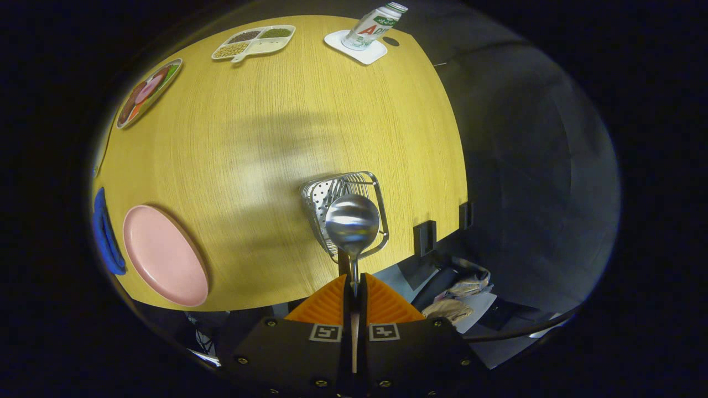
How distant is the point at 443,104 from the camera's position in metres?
0.395

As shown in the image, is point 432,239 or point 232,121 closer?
point 232,121

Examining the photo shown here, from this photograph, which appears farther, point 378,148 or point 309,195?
point 378,148

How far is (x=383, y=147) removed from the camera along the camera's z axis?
0.319m

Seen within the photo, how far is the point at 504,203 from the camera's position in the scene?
0.685m

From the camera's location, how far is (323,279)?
0.295 meters

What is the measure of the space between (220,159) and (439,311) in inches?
53.51

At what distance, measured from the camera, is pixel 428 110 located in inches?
14.49

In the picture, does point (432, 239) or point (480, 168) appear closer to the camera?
point (432, 239)

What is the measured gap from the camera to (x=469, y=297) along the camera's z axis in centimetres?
89.4

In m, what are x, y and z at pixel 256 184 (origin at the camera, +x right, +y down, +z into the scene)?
(-0.147, -0.036, 0.230)

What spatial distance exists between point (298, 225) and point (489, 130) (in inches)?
31.74

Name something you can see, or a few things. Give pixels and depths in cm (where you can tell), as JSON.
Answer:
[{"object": "blue cloth", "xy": [105, 232]}, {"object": "worktop", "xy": [287, 139], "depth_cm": 24.1}, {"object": "wire cutlery holder", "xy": [319, 194]}, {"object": "white square coaster", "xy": [368, 56]}, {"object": "white bottle", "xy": [374, 25]}, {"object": "pink plate", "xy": [165, 255]}]

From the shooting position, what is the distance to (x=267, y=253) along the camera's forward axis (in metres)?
0.247

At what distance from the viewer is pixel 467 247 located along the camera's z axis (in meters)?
1.072

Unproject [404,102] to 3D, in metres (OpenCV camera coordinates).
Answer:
(0.101, -0.264, 0.331)

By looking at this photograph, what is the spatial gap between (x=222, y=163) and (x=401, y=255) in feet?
1.272

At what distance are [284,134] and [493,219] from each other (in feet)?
3.377
